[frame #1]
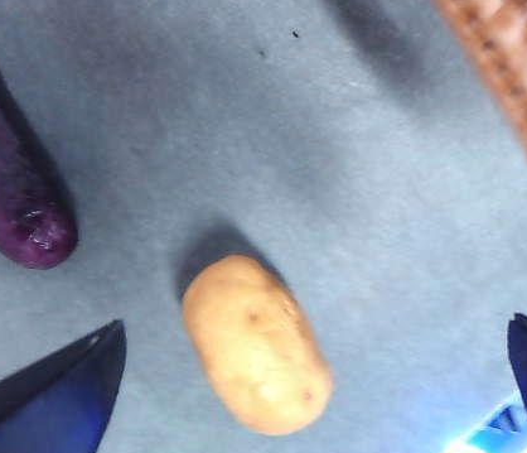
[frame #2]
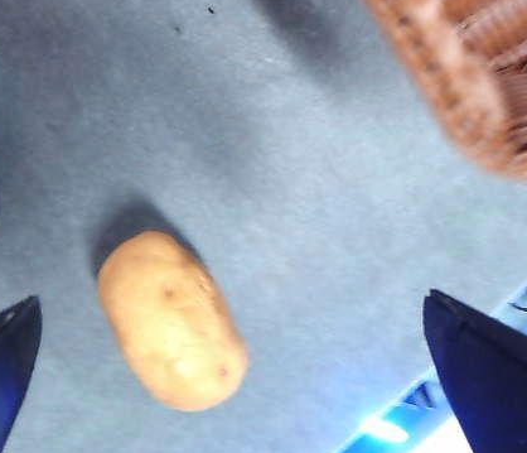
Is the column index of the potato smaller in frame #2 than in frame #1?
yes
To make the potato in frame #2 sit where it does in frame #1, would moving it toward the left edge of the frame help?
no
